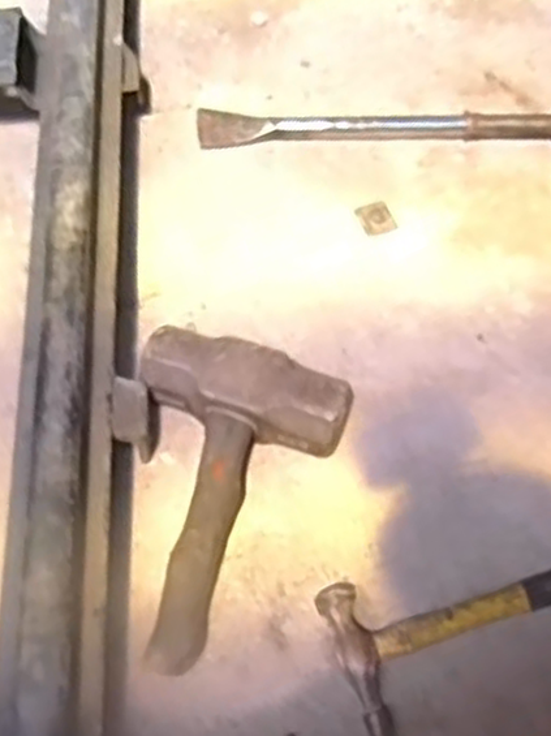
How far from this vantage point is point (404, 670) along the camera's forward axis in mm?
621

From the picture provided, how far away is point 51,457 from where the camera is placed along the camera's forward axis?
23.81 inches

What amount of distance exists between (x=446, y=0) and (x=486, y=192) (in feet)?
0.866

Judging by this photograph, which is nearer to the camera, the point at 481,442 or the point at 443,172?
the point at 481,442

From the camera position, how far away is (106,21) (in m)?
0.852

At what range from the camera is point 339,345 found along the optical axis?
29.97 inches

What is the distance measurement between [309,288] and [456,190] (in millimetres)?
180

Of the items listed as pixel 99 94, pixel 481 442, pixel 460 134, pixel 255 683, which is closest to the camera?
pixel 255 683

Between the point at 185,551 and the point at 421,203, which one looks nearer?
the point at 185,551

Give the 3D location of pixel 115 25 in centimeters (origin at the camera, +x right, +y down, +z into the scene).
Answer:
(-14.8, -31.5, 85.5)

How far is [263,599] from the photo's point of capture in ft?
2.128

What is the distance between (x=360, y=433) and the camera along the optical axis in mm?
723

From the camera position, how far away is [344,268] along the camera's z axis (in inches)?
31.42

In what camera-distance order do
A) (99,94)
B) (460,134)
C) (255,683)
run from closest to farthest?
(255,683) < (99,94) < (460,134)

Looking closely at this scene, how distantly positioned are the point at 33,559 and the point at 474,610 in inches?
12.02

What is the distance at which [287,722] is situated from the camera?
60.3 centimetres

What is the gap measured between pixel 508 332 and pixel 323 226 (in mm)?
188

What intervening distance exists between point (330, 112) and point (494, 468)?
0.395 m

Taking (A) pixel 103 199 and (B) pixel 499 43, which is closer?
(A) pixel 103 199

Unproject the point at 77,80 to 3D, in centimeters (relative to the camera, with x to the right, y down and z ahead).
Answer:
(-16.8, -24.3, 78.5)

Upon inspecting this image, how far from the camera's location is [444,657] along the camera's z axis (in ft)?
2.058

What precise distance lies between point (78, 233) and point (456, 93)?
1.389 feet

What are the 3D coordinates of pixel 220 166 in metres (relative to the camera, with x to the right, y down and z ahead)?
(-0.051, -0.186, 0.856)
